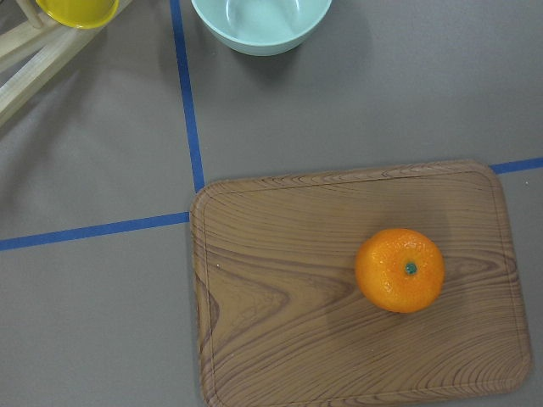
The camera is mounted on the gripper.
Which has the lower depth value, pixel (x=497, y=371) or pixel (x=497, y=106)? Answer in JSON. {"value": "pixel (x=497, y=371)"}
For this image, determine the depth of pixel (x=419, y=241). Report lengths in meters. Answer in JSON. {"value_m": 0.322}
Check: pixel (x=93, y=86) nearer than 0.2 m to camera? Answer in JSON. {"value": false}
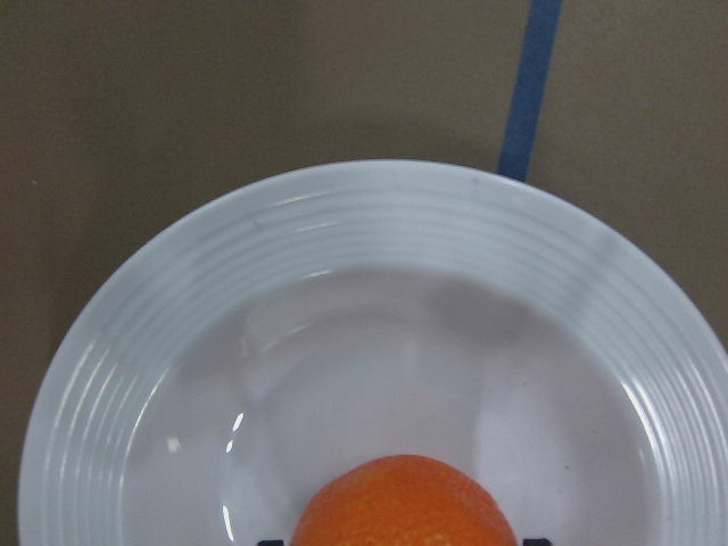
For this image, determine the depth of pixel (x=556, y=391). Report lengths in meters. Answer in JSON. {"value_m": 0.167}
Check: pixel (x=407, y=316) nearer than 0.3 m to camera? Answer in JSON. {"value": true}
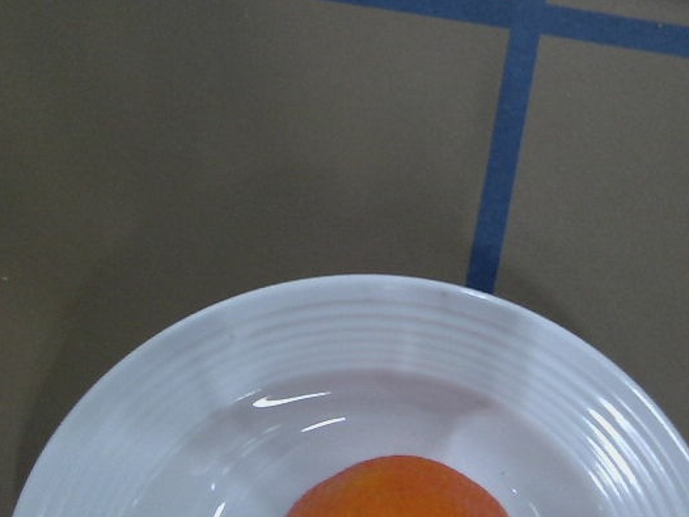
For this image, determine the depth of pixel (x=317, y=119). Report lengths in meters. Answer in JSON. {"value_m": 0.204}
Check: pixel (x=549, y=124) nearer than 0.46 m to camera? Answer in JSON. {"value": true}
